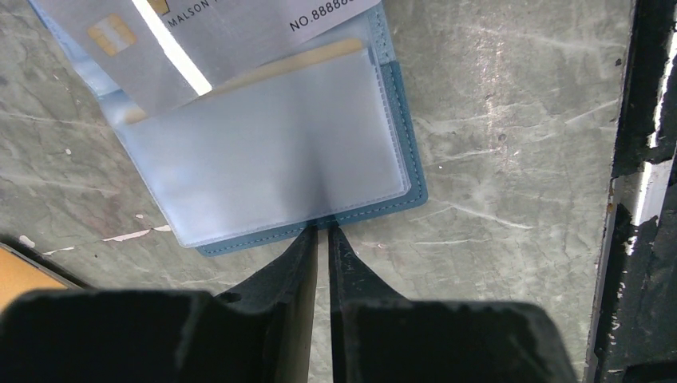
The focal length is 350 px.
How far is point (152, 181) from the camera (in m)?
0.129
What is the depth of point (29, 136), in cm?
13.3
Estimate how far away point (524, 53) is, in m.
0.112
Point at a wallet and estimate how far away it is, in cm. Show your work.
Location: (283, 155)
Opposite edges: (115, 131), (399, 68)
Span in the image = sqrt((399 - 115)^2 + (131 - 68)^2) = 291 px
Real span: about 10.1 cm
Depth = focal length * real span / span in the image = 350 * 10.1 / 291 = 12.1 cm
